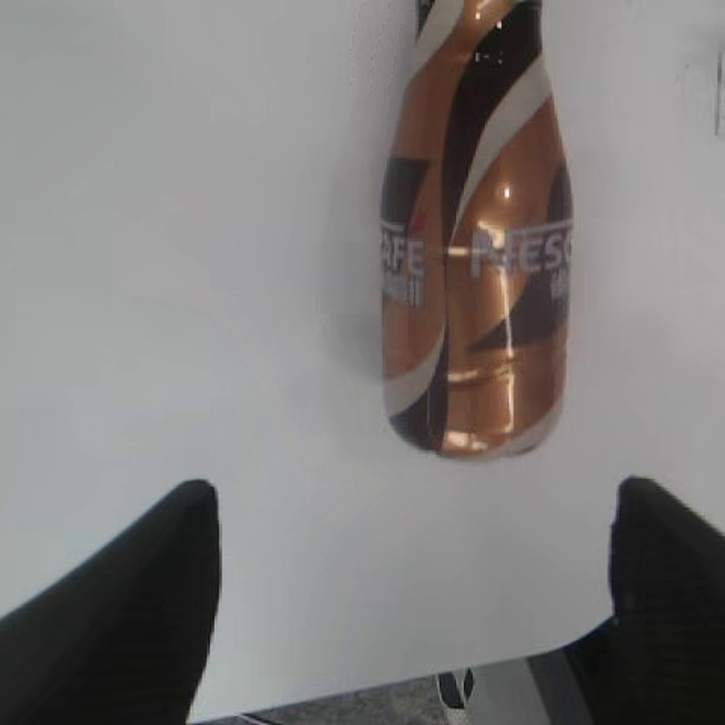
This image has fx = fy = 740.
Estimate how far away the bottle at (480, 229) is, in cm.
21.1
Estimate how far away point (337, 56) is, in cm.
23.1
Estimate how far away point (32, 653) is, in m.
0.073
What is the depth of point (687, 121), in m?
0.247
